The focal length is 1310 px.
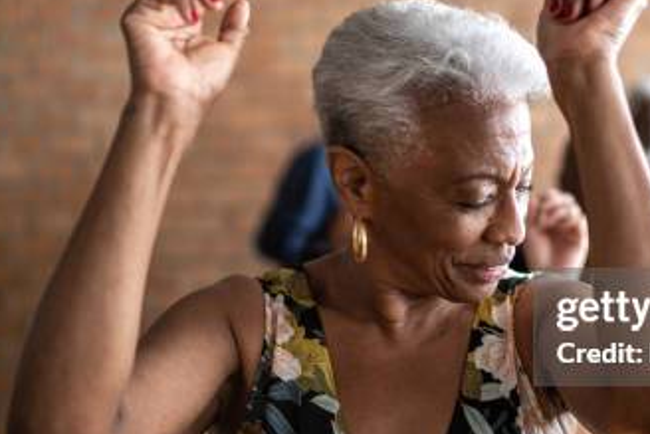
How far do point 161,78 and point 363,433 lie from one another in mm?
385

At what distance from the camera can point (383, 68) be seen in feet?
4.00

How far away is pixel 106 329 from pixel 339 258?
35cm

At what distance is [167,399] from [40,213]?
392 cm

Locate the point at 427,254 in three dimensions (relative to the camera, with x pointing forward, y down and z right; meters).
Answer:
(1.24, 0.04, 0.10)

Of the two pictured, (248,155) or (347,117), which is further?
(248,155)

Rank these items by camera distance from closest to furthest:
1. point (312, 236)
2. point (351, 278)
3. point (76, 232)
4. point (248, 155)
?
point (76, 232) < point (351, 278) < point (312, 236) < point (248, 155)

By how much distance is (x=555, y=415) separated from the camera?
1.26 metres

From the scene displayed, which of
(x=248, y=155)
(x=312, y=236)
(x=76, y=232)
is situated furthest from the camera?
(x=248, y=155)

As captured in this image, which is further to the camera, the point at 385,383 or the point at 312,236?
the point at 312,236

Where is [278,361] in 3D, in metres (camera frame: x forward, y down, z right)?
(1.26, 0.14, -0.04)

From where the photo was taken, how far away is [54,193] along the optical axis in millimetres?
4976

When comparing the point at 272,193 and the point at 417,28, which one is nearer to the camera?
the point at 417,28

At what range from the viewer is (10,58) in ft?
16.4

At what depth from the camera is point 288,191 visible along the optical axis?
12.1ft

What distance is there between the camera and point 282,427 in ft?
4.03

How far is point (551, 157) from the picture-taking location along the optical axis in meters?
4.85

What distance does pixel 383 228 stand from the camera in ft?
4.20

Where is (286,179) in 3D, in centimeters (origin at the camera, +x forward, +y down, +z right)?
(377, -11, -11)

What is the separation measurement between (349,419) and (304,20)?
12.5 feet

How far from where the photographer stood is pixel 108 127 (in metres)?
4.96

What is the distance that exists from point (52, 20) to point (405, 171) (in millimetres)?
3957

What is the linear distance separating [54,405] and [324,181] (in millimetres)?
2516
